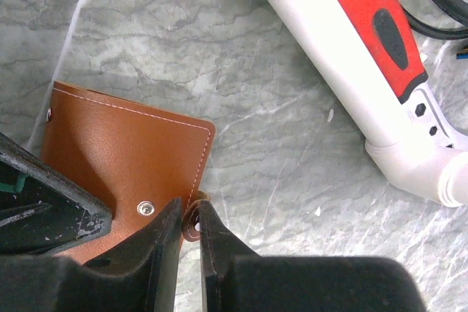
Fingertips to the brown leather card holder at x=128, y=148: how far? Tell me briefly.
Right now, the brown leather card holder at x=128, y=148 is 41 mm from the gripper tips.

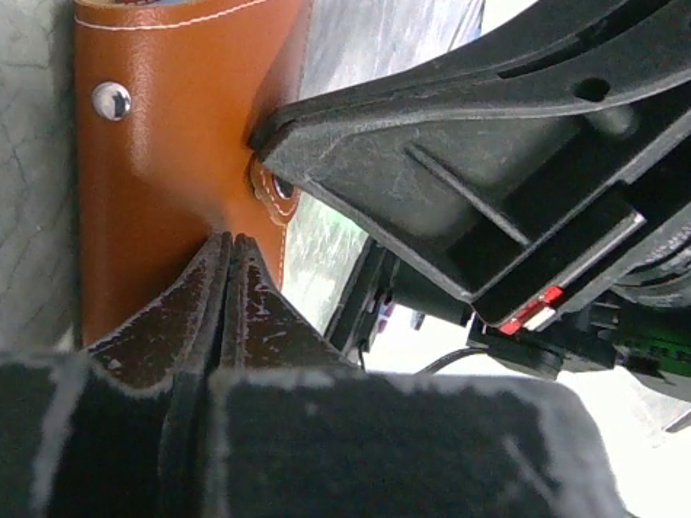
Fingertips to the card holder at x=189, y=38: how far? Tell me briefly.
Right now, the card holder at x=189, y=38 is 55 mm from the gripper tips.

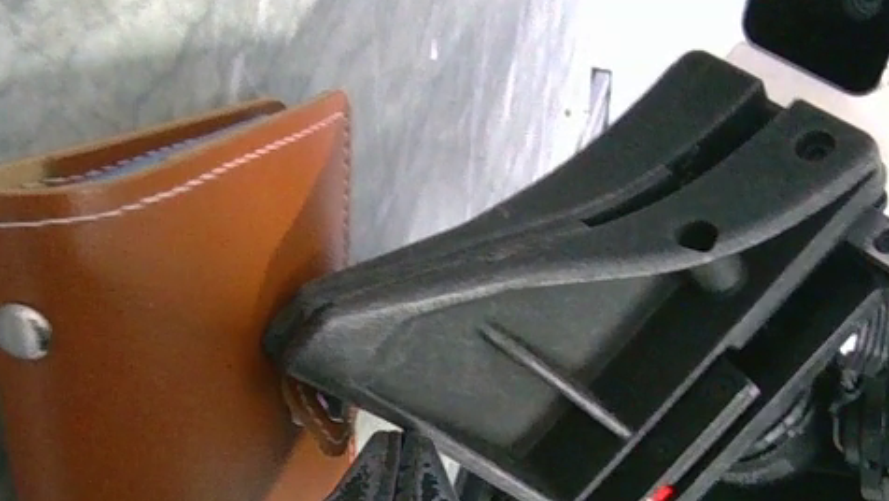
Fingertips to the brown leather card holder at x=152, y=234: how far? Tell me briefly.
Right now, the brown leather card holder at x=152, y=234 is 67 mm from the gripper tips.

